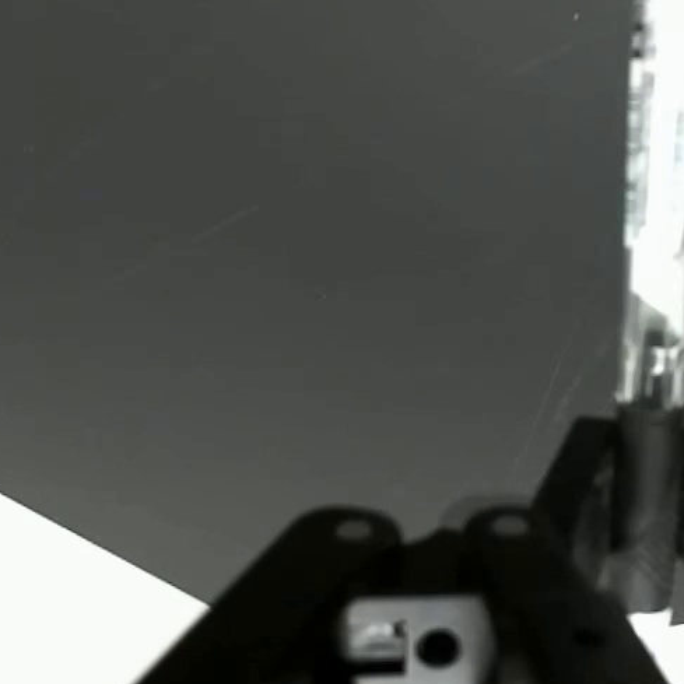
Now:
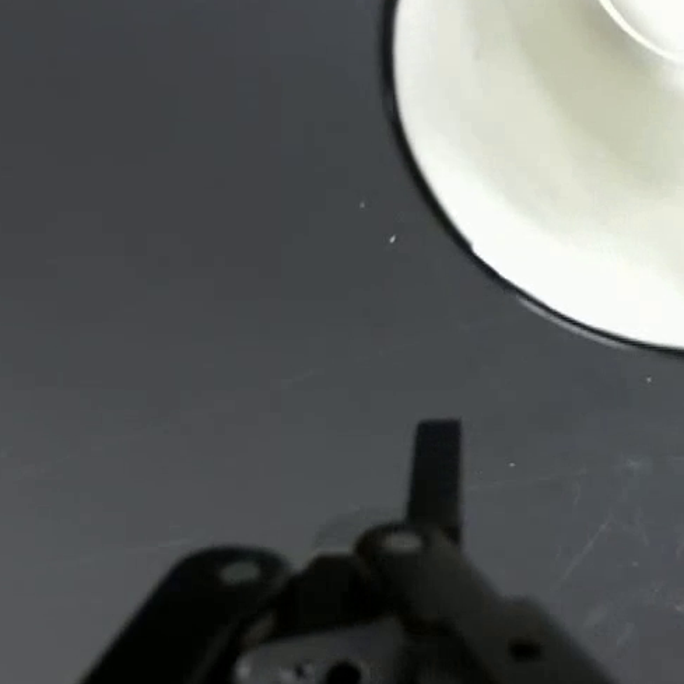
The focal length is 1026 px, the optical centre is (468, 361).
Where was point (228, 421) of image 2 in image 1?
[261, 34]
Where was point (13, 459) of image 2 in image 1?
[44, 146]
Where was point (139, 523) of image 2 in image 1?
[187, 203]
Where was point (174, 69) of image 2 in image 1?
out of view
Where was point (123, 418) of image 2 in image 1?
[149, 59]
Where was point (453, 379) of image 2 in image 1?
out of view
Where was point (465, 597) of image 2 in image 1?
on the gripper
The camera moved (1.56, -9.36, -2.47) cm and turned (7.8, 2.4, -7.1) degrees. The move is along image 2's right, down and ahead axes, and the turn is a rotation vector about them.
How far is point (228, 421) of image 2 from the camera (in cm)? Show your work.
Match in image 1: (261, 34)
Lens distortion: small
With the camera's turn undone = (261, 34) rotated by (-7.8, -2.4, 7.1) degrees = (257, 155)
Parallax in y = 155 - 421 = -266 px
Pixels from centre = 155 - 361 = -206 px
Depth = (focal length × move down - pixels from centre × move ahead) / parallax = (1026 × (-9.36) - (-206) × (-2.47)) / (-266) = (-9603.36 - 508.82) / (-266) = -10112.18 / (-266) = 38.0 cm
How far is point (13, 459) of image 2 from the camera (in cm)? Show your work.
Match in image 1: (44, 146)
Lens distortion: small
With the camera's turn undone = (44, 146) rotated by (-7.8, -2.4, 7.1) degrees = (24, 233)
Parallax in y = 233 - 459 = -226 px
Pixels from centre = 233 - 361 = -128 px
Depth = (focal length × move down - pixels from centre × move ahead) / parallax = (1026 × (-9.36) - (-128) × (-2.47)) / (-226) = (-9603.36 - 316.16) / (-226) = -9919.52 / (-226) = 43.9 cm
